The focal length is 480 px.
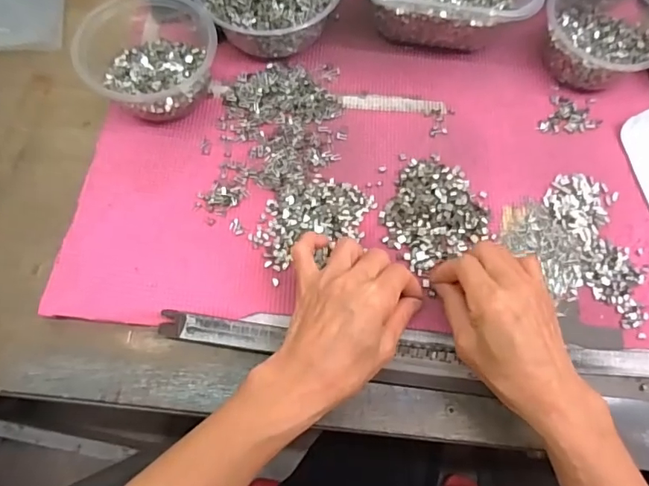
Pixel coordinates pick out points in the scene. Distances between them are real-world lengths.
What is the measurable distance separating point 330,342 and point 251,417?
6.7 cm

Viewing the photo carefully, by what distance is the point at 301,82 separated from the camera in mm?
458

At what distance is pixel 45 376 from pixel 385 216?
29.7 centimetres

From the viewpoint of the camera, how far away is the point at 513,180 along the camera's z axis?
0.43 meters

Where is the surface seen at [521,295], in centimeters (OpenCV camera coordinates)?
(13.2, 3.5, 31.8)

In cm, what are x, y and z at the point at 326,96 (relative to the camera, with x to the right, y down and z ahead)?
(0.3, -14.1, 45.8)

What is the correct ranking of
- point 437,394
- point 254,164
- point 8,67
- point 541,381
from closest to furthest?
1. point 541,381
2. point 437,394
3. point 254,164
4. point 8,67

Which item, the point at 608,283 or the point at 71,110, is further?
the point at 71,110

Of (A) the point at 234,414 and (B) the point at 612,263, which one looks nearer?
(A) the point at 234,414

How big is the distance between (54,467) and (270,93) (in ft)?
2.60

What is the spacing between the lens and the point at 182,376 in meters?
0.38

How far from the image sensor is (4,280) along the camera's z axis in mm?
408

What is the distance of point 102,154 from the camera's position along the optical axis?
43.7cm

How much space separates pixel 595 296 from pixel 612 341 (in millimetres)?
37

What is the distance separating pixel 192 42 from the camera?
460 mm

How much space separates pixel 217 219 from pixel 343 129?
0.470 feet

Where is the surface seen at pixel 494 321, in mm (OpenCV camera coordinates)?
(112, 51, 313)

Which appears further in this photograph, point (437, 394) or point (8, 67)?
point (8, 67)

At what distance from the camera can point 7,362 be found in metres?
0.39

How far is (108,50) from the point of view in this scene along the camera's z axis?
43.3 cm

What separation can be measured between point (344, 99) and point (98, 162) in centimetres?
23.0

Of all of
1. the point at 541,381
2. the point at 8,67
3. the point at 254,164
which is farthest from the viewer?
the point at 8,67

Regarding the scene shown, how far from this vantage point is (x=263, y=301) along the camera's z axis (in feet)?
1.28
